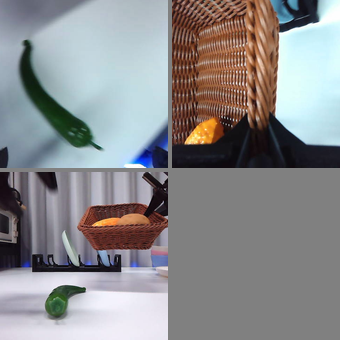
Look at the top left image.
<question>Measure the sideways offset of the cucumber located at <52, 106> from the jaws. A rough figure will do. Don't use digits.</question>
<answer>left by three centimetres</answer>
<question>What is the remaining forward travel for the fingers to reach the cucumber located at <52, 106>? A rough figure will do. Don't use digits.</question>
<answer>twelve centimetres</answer>
